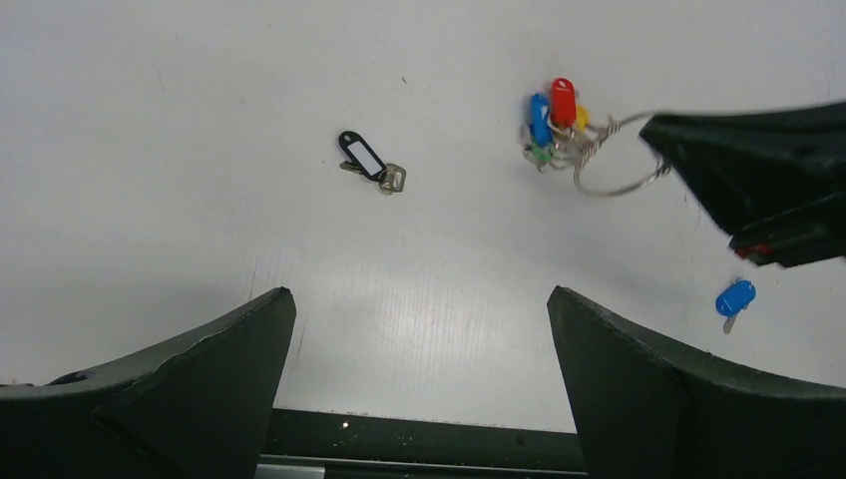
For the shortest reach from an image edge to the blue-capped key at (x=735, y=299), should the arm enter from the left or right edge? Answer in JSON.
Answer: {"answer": "right"}
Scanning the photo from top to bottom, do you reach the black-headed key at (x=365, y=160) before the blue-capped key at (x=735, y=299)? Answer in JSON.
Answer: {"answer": "yes"}
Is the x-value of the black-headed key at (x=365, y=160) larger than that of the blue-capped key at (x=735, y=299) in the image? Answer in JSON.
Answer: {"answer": "no"}
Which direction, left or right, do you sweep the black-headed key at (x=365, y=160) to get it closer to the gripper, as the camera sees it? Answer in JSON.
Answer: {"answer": "right"}
